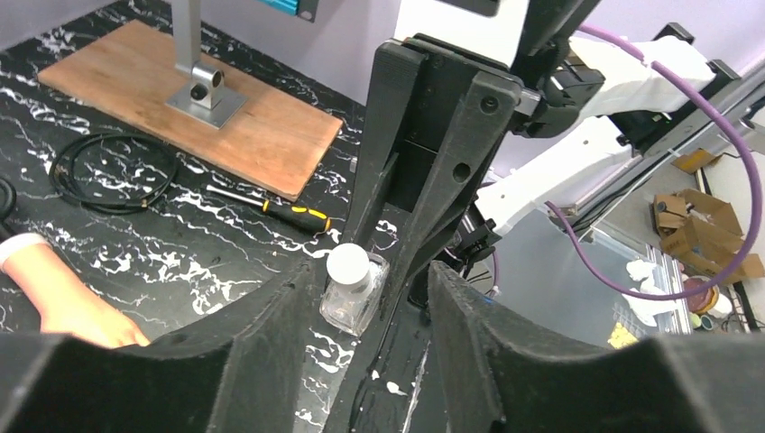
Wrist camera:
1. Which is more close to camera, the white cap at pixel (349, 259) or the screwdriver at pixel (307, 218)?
The white cap.
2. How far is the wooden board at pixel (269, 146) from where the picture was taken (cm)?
67 cm.
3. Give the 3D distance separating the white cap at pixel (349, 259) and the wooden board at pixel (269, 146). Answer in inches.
22 in.
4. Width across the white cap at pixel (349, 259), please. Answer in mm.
16 mm.
